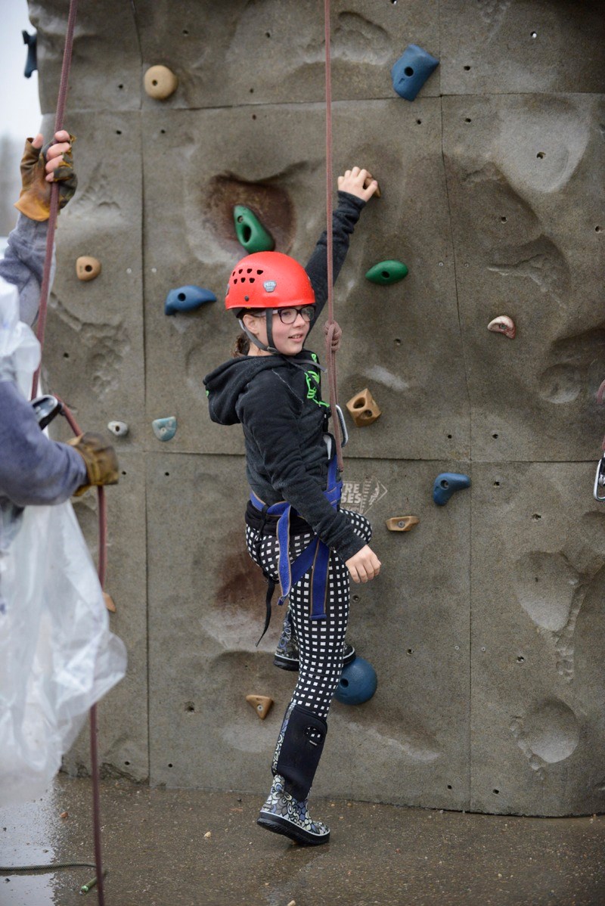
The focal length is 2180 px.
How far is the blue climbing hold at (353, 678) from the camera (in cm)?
665.6
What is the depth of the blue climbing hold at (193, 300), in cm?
670.3
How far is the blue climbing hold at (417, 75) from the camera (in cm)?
611.7
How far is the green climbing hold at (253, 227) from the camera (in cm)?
664.5
